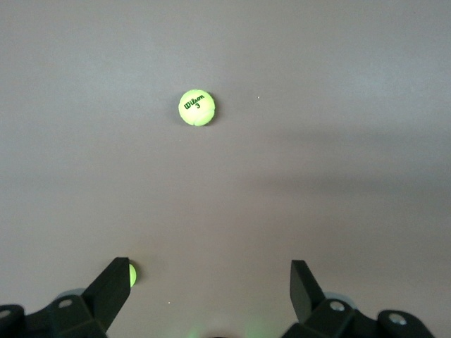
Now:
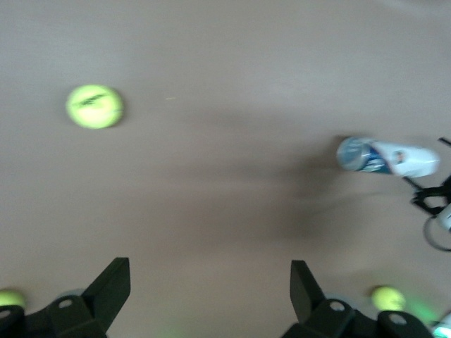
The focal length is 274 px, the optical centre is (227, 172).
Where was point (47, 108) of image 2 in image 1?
[160, 112]
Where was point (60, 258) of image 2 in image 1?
[166, 239]
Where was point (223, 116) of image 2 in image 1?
[308, 110]
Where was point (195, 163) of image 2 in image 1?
[281, 156]
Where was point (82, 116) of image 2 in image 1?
[187, 115]
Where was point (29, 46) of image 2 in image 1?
[149, 64]
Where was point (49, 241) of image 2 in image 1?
[158, 224]
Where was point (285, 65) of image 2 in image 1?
[372, 55]
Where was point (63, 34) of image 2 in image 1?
[173, 52]
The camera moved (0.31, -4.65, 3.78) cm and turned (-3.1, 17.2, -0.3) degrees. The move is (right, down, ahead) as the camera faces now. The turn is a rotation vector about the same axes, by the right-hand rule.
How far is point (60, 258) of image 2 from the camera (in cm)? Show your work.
Same point in image 1: (166, 239)
Lens distortion: small
With the camera's turn undone = (166, 239) rotated by (3.1, -17.2, 0.3) degrees = (71, 230)
Disparity in y = 230 - 258 = -28 px
Pixels from centre = 230 - 172 = 58 px
Depth = (focal length * move down - pixels from centre * move ahead) / disparity = (274 * (-4.65) - 58 * 3.78) / (-28) = (-1274.1 - 219.24) / (-28) = -1493.34 / (-28) = 53.3 cm
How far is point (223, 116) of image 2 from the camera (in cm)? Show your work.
Same point in image 1: (308, 110)
Lens distortion: small
With the camera's turn undone = (308, 110) rotated by (3.1, -17.2, 0.3) degrees = (224, 97)
Disparity in y = 97 - 116 = -19 px
Pixels from centre = 97 - 172 = -75 px
Depth = (focal length * move down - pixels from centre * move ahead) / disparity = (274 * (-4.65) - (-75) * 3.78) / (-19) = (-1274.1 - (-283.5)) / (-19) = -990.6 / (-19) = 52.1 cm
